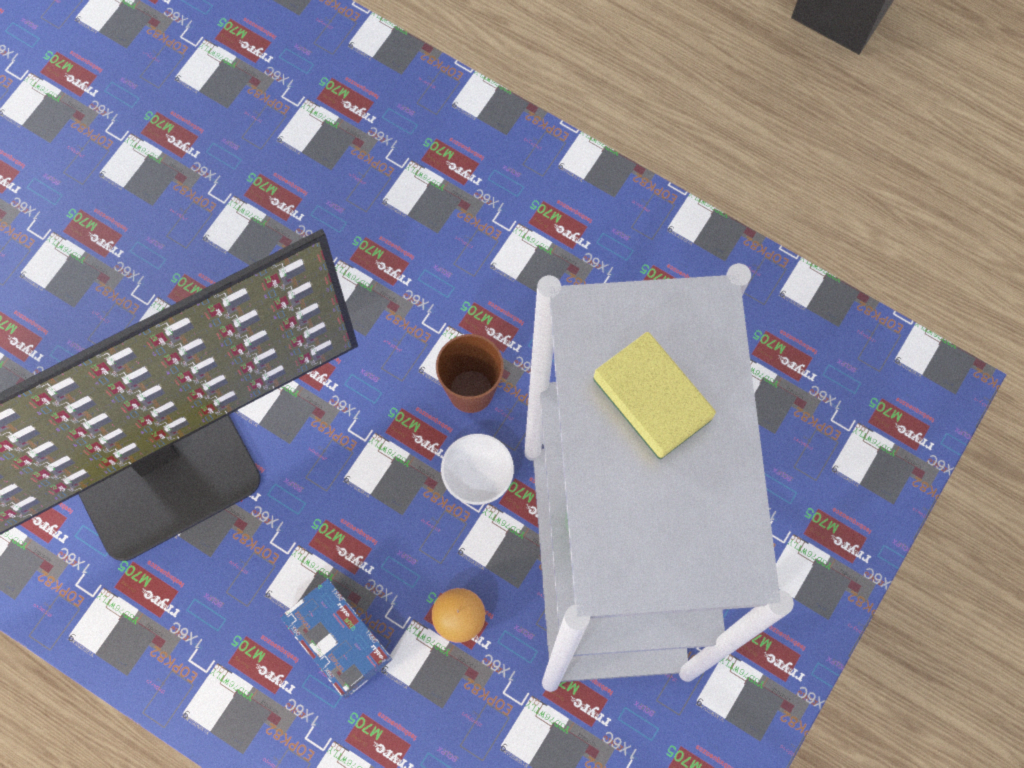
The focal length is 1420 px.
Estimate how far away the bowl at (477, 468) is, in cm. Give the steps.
True span ≈ 9.3 cm
Edges: (452, 494), (502, 444)
Apparent span = √((502 − 452)² + (494 − 444)²) = 71 px
Depth = focal length × true span ÷ apparent span = 1420 × 9.3 ÷ 71 = 186.0 cm
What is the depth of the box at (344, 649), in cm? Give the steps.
True span ≈ 12.8 cm
Edges: (304, 598), (368, 678)
Apparent span = √((368 − 304)² + (678 − 598)²) = 102 px
Depth = focal length × true span ÷ apparent span = 1420 × 12.8 ÷ 102 = 178.2 cm
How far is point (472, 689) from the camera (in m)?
1.801
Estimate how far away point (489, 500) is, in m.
1.843
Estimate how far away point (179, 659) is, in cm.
180.8
